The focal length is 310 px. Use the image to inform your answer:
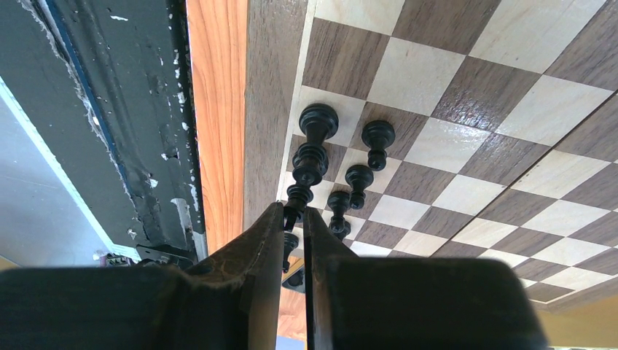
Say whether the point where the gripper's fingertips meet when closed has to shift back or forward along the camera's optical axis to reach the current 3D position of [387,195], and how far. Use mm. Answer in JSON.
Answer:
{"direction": "forward", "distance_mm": 39}

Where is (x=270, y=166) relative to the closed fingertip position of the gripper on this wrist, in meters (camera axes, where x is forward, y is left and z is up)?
(0.038, 0.015, 0.022)

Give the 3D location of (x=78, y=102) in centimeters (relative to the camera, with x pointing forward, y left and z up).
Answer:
(20.1, 14.8, 4.6)

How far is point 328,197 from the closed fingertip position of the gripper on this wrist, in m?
0.06

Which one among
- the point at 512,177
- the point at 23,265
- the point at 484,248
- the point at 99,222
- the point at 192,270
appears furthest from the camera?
the point at 23,265

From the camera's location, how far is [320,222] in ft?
0.38

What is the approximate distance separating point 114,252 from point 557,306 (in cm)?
48.7

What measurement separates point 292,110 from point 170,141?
0.382ft

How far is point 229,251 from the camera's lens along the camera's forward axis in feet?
0.29

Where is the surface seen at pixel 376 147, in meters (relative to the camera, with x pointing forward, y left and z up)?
(0.143, -0.032, 0.012)

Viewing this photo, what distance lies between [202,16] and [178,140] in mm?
97

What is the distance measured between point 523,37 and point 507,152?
2.26 inches

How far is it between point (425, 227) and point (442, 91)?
10.5 cm

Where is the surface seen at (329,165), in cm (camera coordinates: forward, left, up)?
(17.6, -1.3, 0.5)

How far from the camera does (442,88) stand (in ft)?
0.42

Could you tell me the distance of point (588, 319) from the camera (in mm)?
265

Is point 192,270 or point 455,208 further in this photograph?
point 455,208

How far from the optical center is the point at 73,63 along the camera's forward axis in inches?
6.99

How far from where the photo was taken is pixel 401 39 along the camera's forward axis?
4.61 inches

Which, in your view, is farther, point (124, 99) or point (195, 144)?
point (195, 144)

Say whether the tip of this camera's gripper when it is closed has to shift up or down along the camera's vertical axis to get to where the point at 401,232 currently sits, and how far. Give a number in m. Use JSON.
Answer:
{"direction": "down", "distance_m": 0.023}

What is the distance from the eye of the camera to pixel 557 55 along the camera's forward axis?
111 mm

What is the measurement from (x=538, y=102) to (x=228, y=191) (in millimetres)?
212

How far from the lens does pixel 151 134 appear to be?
0.22 m

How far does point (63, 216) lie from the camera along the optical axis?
1.135 feet

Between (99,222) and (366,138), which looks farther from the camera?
(99,222)

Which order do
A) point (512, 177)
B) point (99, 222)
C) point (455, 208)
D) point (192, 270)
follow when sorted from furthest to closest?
1. point (99, 222)
2. point (455, 208)
3. point (512, 177)
4. point (192, 270)
